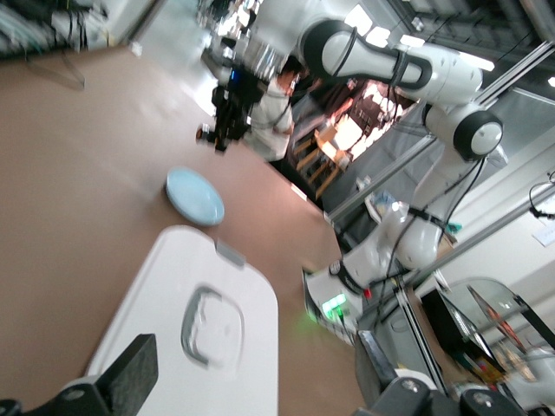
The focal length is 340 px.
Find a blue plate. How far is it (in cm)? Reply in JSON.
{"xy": [192, 194], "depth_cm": 90.8}
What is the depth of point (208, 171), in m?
1.11
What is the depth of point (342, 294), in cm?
97.8
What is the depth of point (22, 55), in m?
0.80
